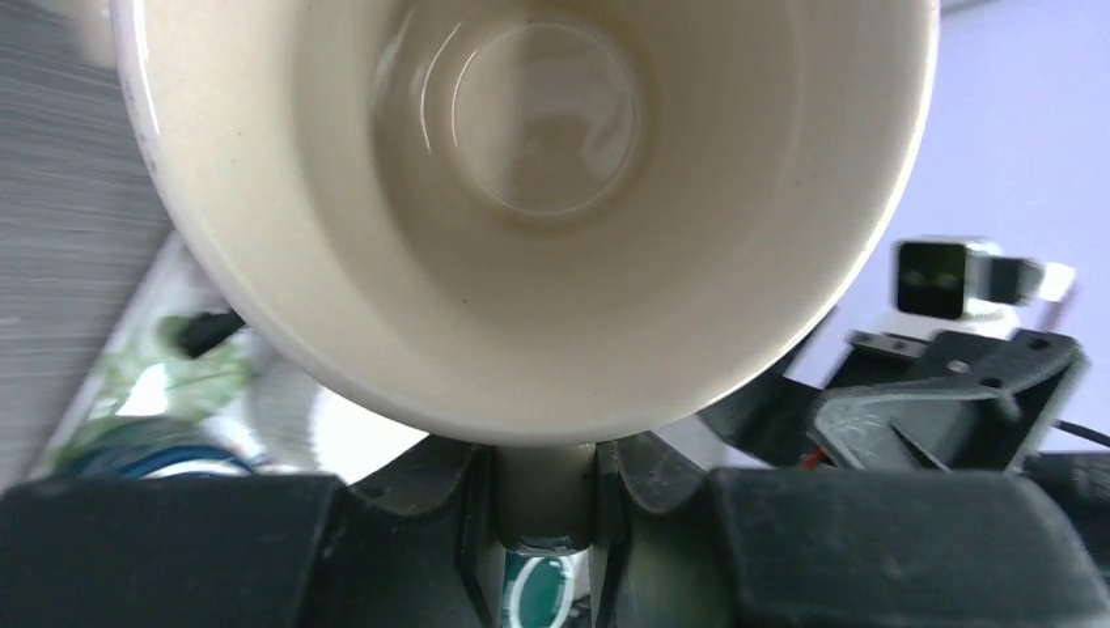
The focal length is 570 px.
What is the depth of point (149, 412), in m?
0.324
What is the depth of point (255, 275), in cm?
7.6
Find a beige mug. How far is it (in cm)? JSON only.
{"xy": [529, 203], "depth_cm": 14.7}
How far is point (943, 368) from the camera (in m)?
0.253
